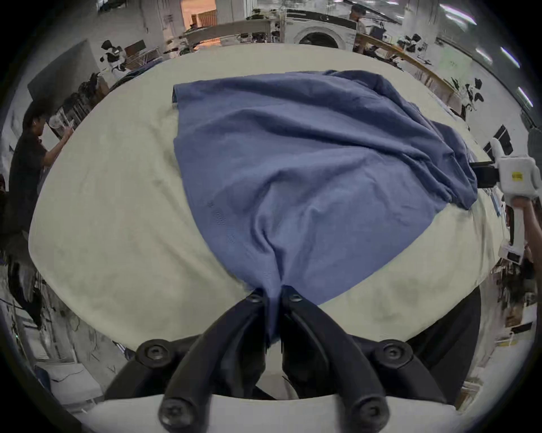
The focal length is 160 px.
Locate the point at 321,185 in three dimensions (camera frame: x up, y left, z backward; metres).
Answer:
(0.034, -0.054, -0.167)

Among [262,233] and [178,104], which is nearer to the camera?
[262,233]

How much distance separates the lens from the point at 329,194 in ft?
0.545

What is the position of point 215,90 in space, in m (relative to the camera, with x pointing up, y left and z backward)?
(0.208, 0.091, -0.199)

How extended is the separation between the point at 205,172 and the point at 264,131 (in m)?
0.088

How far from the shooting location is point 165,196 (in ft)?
0.467

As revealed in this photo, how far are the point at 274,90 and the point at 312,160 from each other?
0.140 meters

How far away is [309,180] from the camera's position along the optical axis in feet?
0.538

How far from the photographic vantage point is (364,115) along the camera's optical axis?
19.8 centimetres

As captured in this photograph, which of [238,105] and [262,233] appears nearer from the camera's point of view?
[262,233]

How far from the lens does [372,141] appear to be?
189 millimetres

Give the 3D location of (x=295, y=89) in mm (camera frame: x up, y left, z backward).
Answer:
(193, -37, -192)

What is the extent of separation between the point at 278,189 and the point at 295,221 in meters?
0.036

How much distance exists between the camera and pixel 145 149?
0.162 metres

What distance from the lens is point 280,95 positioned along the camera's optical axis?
0.200 metres

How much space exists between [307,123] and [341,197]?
10.4 cm

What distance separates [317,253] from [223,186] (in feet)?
0.378

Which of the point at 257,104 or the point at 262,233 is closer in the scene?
the point at 262,233

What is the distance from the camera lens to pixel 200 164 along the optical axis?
0.548 feet

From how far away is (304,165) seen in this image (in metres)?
0.161

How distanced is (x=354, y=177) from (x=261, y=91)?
18.9 cm
